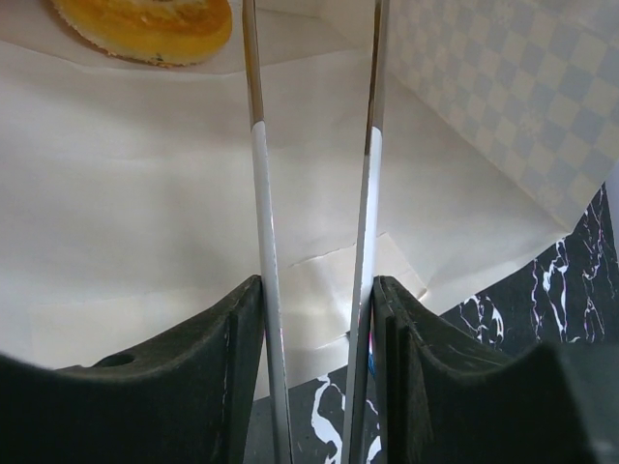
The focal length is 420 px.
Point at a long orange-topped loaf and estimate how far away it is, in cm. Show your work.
Position in the image: (168, 33)
Opposite edges: (79, 32), (230, 32)
Size in the image = 230 - 79 = 151 px
Real size ≈ 8.4 cm
Distance = focal length · real size / size in the image = 420 · 8.4 / 151 = 23.4 cm
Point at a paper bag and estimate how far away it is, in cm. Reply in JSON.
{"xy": [95, 213], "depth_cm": 22.9}
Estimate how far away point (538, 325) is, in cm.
39.1
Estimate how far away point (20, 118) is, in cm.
22.2
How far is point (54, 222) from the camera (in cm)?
21.7
